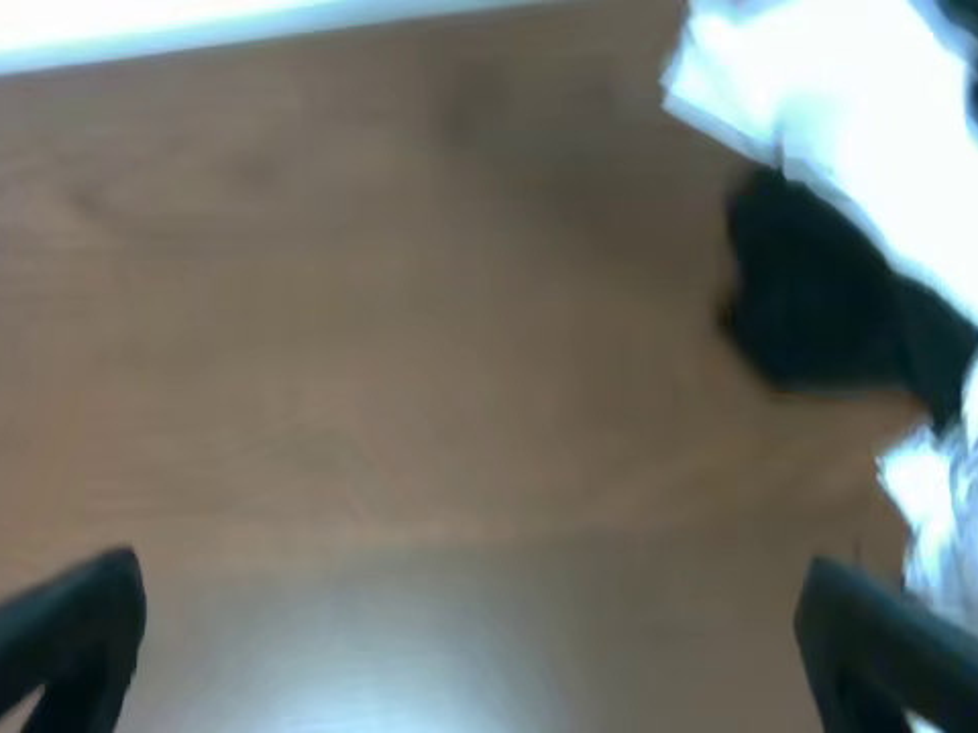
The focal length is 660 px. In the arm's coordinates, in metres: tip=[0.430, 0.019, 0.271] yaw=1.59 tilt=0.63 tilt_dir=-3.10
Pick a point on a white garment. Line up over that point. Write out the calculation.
White garment: at (824, 82)
Spot straight below the gripper: (484, 528)
Gap right in the picture ≈ 0.197 m
Gap up in the picture ≈ 0.252 m
Picture right, in the arm's axes = (cos(yaw), sin(yaw)) = (cos(1.59), sin(1.59)) = (-0.019, 1.000)
Picture up, in the arm's axes = (-sin(yaw), cos(yaw)) = (-1.000, -0.019)
Move = gap right · picture right + gap up · picture up = 0.197 · (-0.019, 1.000) + 0.252 · (-1.000, -0.019) = (-0.256, 0.192) m
New position = tip + move = (0.430, 0.019) + (-0.256, 0.192) = (0.174, 0.211) m
Distance to move = √((-0.256)² + 0.192²) = 0.320 m
Lined up to begin with (within 0.02 m)? 0.320 ≥ 0.02, so no
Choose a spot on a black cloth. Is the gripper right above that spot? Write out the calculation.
Black cloth: at (836, 326)
Spot straight below the gripper: (484, 528)
Gap right in the picture ≈ 0.201 m
Gap up in the picture ≈ 0.112 m
Picture right, in the arm's axes = (cos(yaw), sin(yaw)) = (cos(1.59), sin(1.59)) = (-0.019, 1.000)
Picture up, in the arm's axes = (-sin(yaw), cos(yaw)) = (-1.000, -0.019)
Move = gap right · picture right + gap up · picture up = 0.201 · (-0.019, 1.000) + 0.112 · (-1.000, -0.019) = (-0.116, 0.199) m
New position = tip + move = (0.430, 0.019) + (-0.116, 0.199) = (0.314, 0.218) m
Distance to move = √((-0.116)² + 0.199²) = 0.230 m
Lined up (within 0.02 m)? 0.230 ≥ 0.02, so no
